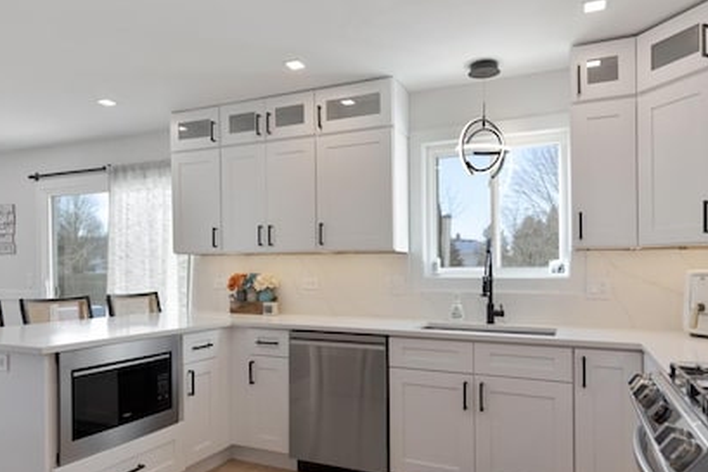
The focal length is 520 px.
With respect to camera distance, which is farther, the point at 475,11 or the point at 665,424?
the point at 475,11

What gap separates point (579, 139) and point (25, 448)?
9.93 ft

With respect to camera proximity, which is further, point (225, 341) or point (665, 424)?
point (225, 341)

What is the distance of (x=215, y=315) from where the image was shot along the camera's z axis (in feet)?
11.8

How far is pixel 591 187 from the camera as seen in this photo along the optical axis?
281 centimetres

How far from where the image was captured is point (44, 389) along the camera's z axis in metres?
2.06

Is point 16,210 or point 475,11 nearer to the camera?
point 475,11

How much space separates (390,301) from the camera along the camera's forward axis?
355 centimetres

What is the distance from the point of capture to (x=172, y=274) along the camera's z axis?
14.2 ft

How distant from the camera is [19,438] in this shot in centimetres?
209

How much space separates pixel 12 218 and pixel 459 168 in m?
4.48

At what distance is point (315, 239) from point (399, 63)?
3.89 ft

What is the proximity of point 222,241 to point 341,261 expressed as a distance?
885 mm

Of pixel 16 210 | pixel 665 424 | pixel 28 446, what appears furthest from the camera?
pixel 16 210

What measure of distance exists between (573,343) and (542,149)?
1.39 m

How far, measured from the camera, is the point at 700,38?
2.41 m

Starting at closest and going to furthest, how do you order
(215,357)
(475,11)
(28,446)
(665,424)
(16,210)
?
(665,424)
(28,446)
(475,11)
(215,357)
(16,210)

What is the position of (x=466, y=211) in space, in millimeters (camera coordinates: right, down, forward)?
(740, -149, 3508)

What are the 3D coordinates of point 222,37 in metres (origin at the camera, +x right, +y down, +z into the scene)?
(-0.69, -1.03, 2.82)

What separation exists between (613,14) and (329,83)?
163 cm

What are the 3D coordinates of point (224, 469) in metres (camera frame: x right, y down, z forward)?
(-0.81, 1.45, 3.10)

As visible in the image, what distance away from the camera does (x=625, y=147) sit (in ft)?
8.98

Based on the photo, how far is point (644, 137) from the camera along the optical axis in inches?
105
